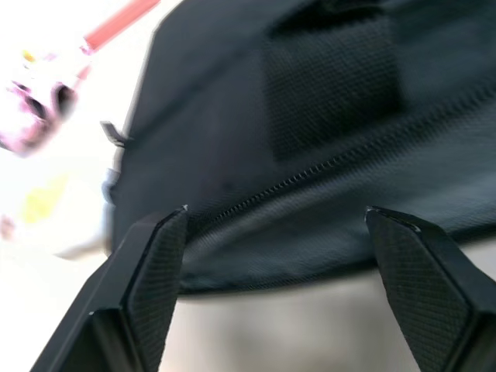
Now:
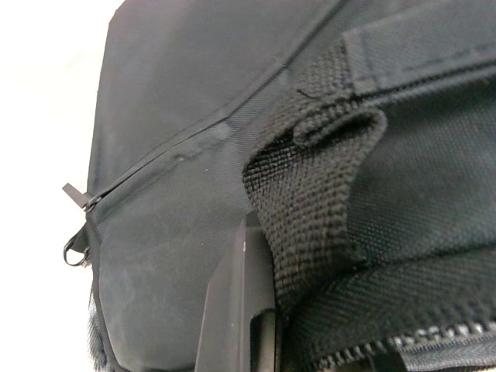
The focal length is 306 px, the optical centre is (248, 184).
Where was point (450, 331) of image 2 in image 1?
moved
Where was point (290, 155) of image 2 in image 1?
moved
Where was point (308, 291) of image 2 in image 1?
moved
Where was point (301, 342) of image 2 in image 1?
on the gripper
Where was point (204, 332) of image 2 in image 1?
moved
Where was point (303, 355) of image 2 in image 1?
on the gripper
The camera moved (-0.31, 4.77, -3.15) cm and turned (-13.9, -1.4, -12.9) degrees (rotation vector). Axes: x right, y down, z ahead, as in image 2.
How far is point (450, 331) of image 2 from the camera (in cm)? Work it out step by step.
Match in image 1: it moved, so can't triangulate
Depth ≈ 5.6 cm
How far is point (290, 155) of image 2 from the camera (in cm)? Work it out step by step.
Match in image 1: it moved, so can't triangulate
Depth ≈ 7.0 cm
